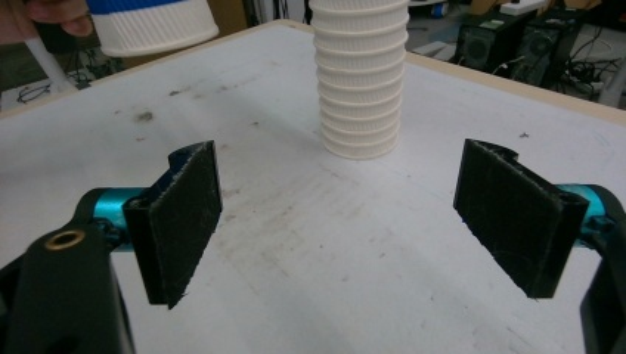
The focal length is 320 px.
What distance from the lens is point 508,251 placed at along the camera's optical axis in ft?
0.285

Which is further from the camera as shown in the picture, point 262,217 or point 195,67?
point 195,67

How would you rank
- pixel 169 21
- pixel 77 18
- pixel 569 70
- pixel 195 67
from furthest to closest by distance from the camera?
pixel 569 70 > pixel 195 67 > pixel 77 18 > pixel 169 21

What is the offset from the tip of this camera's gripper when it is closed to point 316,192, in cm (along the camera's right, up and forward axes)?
(-0.5, -0.7, 16.9)

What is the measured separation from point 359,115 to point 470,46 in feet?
4.795

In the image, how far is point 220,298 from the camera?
8.43 inches

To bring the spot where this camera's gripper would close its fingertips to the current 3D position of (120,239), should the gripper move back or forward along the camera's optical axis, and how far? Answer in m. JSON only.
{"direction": "back", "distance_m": 0.036}

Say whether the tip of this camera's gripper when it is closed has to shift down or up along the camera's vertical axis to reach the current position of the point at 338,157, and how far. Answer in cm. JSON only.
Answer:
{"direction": "up", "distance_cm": 2.6}

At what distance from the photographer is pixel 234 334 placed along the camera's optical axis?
0.195 m

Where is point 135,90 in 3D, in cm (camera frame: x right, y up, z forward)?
(-26.8, 13.0, 48.2)

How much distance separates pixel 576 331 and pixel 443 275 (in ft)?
0.239

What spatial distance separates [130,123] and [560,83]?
6.633ft

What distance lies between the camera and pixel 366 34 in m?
0.232

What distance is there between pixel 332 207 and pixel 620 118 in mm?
310

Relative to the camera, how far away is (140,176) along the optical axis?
32.4 cm

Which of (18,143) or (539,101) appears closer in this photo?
(539,101)

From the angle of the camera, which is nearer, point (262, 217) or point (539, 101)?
point (262, 217)

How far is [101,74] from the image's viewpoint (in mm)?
1941

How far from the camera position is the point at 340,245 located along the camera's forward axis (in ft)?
0.779

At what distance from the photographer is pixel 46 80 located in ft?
6.906

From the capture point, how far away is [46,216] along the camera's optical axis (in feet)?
0.964

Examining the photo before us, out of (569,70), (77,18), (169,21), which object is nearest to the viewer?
(169,21)

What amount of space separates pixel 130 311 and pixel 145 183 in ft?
0.451

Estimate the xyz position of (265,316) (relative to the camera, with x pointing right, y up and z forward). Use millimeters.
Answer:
(-30, -88, 202)

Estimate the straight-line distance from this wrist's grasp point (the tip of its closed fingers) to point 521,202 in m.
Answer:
0.054

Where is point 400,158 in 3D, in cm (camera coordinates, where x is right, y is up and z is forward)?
(8.4, 1.7, 30.6)

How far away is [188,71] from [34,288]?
1.732 ft
